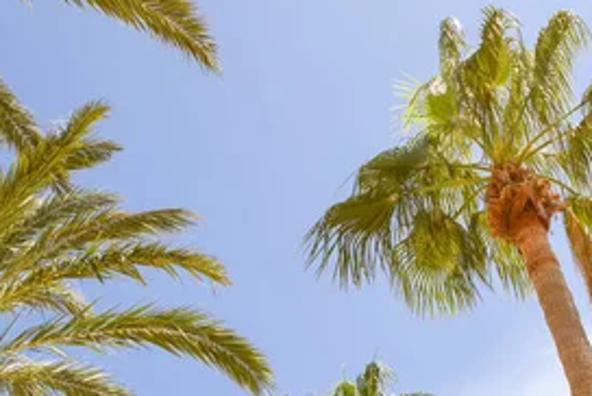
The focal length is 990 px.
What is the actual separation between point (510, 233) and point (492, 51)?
206cm

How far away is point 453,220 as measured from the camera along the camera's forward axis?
40.2 feet

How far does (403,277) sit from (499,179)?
71.1 inches

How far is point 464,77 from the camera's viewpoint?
11.5 metres

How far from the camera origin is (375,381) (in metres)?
20.0

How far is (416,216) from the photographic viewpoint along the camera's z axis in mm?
11923

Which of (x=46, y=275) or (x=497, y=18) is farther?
(x=497, y=18)

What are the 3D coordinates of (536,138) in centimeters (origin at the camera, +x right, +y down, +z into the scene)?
(268, -67, 1153)

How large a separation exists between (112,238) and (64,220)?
3.78 feet

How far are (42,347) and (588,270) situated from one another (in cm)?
610

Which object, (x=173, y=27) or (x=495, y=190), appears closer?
(x=173, y=27)

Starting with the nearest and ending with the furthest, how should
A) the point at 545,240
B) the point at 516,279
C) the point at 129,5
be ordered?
the point at 129,5, the point at 545,240, the point at 516,279

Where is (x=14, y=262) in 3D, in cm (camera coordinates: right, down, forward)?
(-285, 65, 979)

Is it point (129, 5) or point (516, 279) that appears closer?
point (129, 5)

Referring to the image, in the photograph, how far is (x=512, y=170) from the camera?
37.1 ft

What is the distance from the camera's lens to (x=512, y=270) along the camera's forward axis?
12.9 meters

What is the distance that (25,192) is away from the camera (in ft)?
30.7

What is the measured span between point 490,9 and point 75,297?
5873mm

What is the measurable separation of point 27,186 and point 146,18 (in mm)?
1984

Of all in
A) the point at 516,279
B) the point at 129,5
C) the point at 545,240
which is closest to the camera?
the point at 129,5

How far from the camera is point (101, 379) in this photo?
36.3 ft

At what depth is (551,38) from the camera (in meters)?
11.7

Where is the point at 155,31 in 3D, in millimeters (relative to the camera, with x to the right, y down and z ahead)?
(-1306, -1552, 9151)
